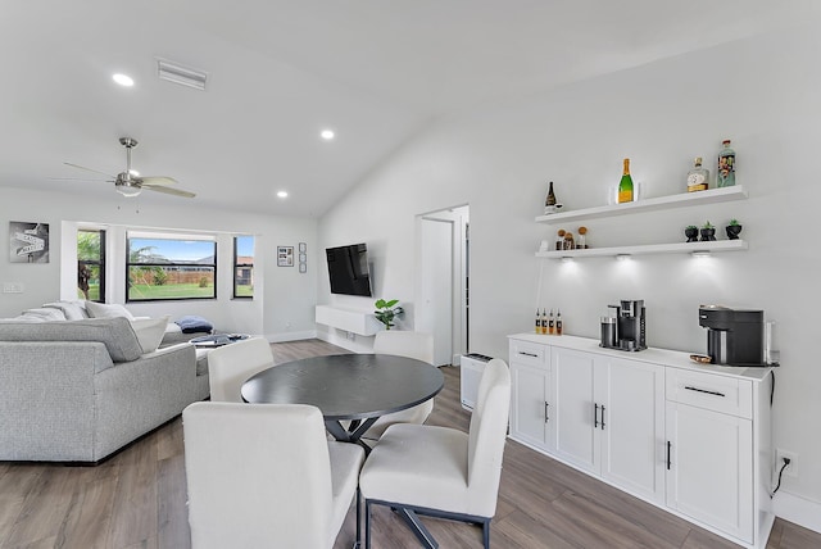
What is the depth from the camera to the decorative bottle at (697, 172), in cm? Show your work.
Opposite edges: (697, 157), (697, 191)
Actual size across the line of sight ≈ 21.6 cm
Apparent size = 191 - 157 = 34 px
Focal length ≈ 360 px
Distance from the camera = focal length × actual size / apparent size = 360 × 21.6 / 34 = 228.7 cm
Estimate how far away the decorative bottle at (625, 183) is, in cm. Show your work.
Opposite edges: (626, 158), (626, 203)
Actual size across the line of sight ≈ 32.2 cm
Apparent size = 203 - 158 = 45 px
Distance from the camera = focal length × actual size / apparent size = 360 × 32.2 / 45 = 257.6 cm
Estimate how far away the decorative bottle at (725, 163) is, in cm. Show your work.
Opposite edges: (725, 139), (725, 187)
Actual size across the line of sight ≈ 29.0 cm
Apparent size = 187 - 139 = 48 px
Distance from the camera = focal length × actual size / apparent size = 360 × 29.0 / 48 = 217.5 cm
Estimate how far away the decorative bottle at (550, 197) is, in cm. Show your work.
Opposite edges: (553, 181), (547, 214)
Actual size across the line of sight ≈ 28.5 cm
Apparent size = √((553 - 547)² + (214 - 181)²) = 34 px
Distance from the camera = focal length × actual size / apparent size = 360 × 28.5 / 34 = 301.8 cm
